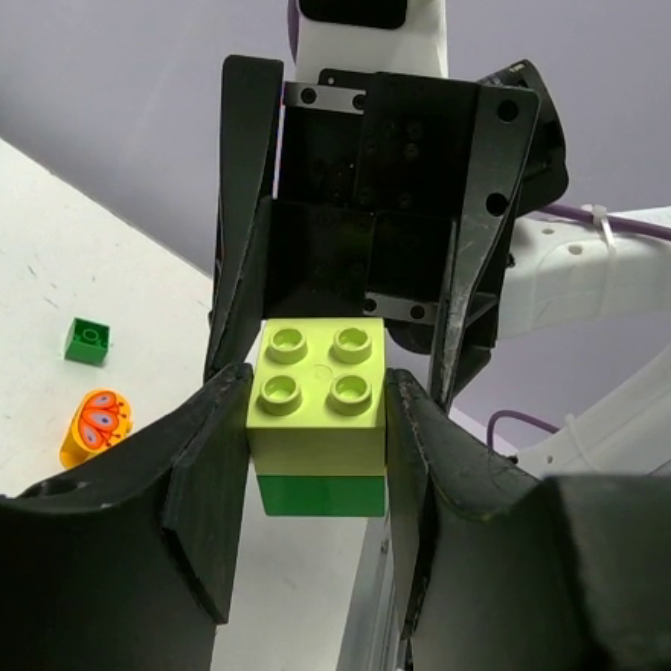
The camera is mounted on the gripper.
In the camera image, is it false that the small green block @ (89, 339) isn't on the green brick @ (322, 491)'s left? yes
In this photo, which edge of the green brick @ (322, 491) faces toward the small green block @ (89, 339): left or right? left
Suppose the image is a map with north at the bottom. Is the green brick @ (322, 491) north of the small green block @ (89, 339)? yes
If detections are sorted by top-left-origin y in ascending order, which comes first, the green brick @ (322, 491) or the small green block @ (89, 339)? the small green block
